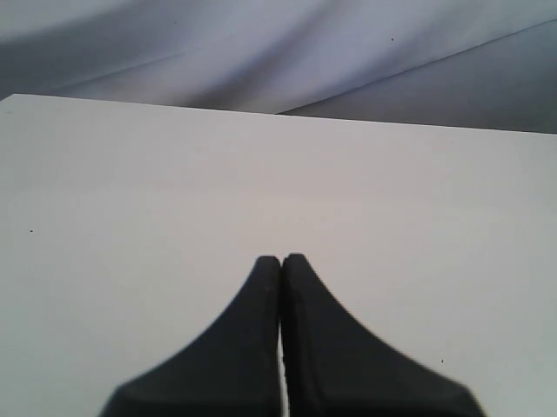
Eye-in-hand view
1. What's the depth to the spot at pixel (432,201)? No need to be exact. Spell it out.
fifty centimetres
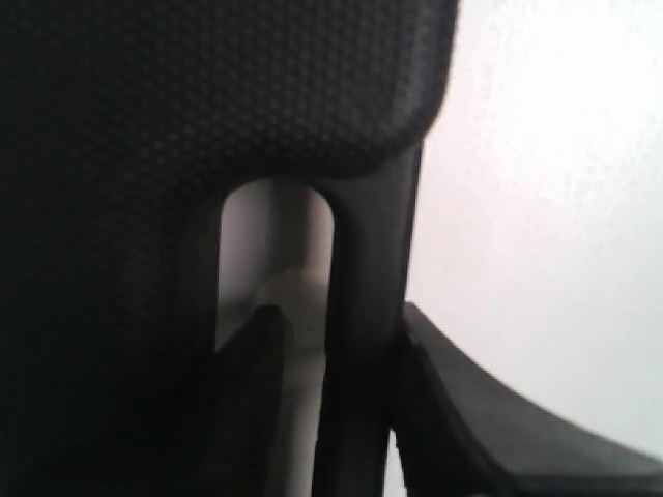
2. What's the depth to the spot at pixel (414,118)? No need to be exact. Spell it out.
seven centimetres
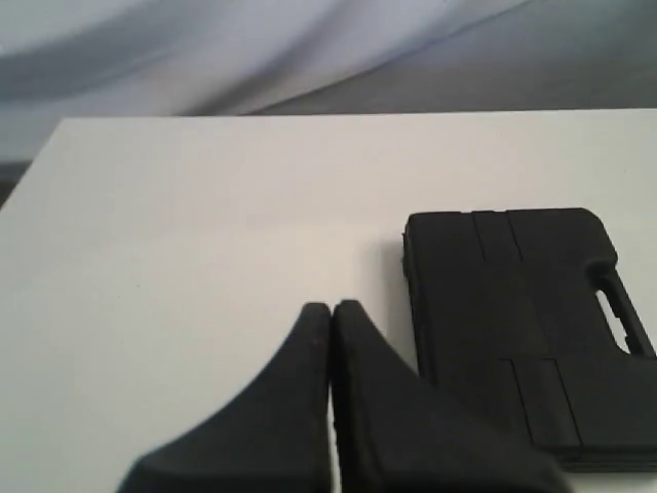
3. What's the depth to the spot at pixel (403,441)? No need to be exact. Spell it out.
six centimetres
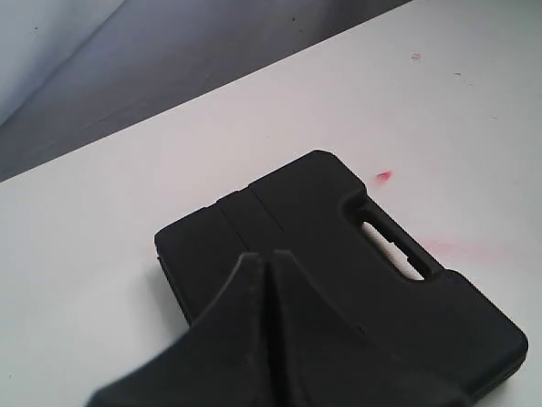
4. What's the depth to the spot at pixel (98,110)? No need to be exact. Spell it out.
ninety centimetres
